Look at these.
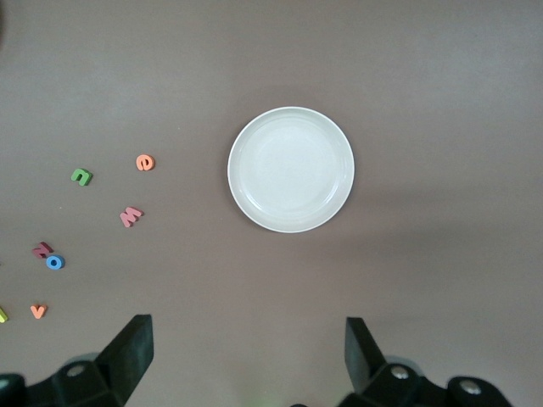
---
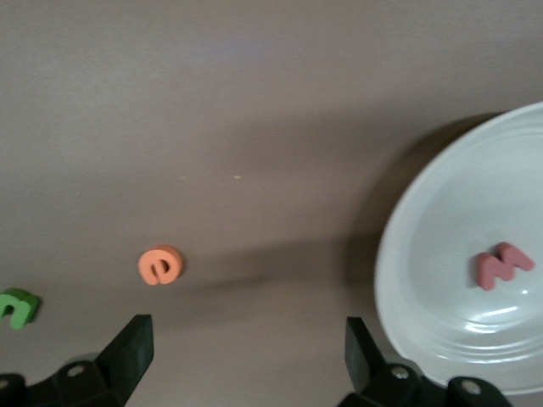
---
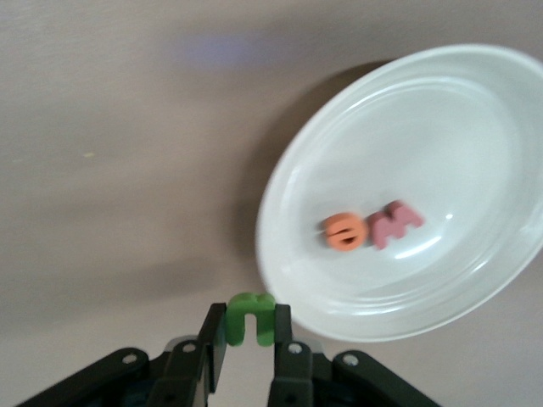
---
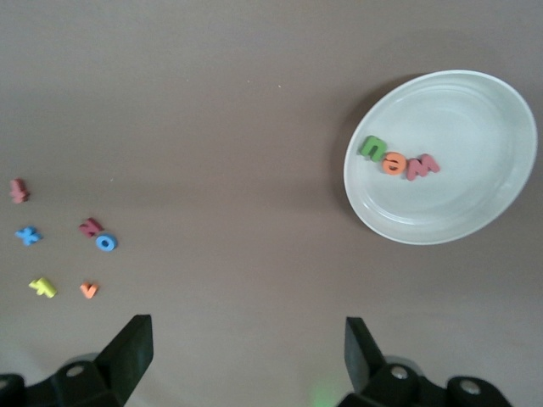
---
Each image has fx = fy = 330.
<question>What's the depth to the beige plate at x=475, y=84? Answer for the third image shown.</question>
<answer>That's 174 millimeters.</answer>
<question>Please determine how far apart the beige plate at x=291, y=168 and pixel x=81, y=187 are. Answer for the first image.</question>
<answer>Roughly 345 millimeters in a straight line.</answer>
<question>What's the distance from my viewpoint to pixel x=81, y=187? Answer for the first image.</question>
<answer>Close to 535 millimeters.</answer>
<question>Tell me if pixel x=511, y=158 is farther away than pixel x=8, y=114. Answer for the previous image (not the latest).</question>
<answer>Yes</answer>
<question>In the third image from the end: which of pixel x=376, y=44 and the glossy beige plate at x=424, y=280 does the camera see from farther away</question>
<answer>That's the glossy beige plate at x=424, y=280.</answer>
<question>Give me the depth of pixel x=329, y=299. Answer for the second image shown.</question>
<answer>Depth: 229 millimeters.</answer>
